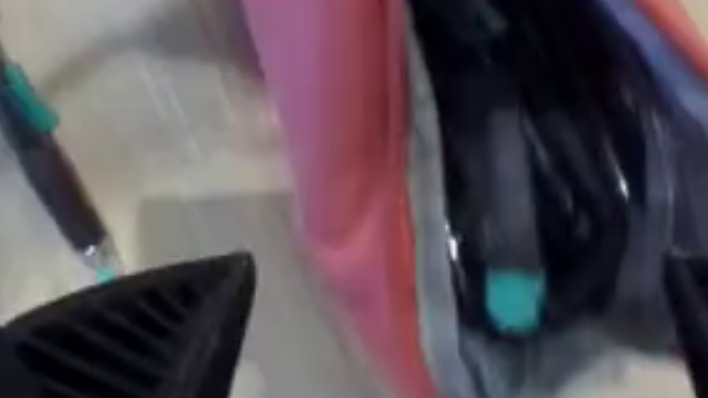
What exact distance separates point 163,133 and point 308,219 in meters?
0.08

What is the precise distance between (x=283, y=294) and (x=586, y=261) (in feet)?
0.34

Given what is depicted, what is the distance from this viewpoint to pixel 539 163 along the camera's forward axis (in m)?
0.28

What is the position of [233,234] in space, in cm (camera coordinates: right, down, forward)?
(-3.9, 1.2, 30.8)

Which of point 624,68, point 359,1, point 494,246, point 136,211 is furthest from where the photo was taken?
point 136,211

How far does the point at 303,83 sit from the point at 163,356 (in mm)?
92

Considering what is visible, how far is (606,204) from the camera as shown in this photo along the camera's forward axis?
0.28m

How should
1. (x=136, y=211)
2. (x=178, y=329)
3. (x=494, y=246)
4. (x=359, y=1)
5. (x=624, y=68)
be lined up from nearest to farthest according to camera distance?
(x=178, y=329), (x=359, y=1), (x=624, y=68), (x=494, y=246), (x=136, y=211)

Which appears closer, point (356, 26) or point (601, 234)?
point (356, 26)

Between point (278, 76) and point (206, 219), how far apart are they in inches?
3.37

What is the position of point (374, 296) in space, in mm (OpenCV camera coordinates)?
(5, 25, 231)

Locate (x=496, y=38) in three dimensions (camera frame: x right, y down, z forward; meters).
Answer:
(0.042, -0.047, 0.265)

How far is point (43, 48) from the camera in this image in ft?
0.95

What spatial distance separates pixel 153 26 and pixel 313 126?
3.41 inches

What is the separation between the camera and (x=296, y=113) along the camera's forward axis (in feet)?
0.77

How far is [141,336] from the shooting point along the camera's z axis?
0.528 feet

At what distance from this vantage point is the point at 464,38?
0.27 metres

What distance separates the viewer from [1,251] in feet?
1.00

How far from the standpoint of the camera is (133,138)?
0.980 ft

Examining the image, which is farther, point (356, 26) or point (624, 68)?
point (624, 68)

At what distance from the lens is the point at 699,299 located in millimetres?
159

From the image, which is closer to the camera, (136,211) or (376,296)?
(376,296)
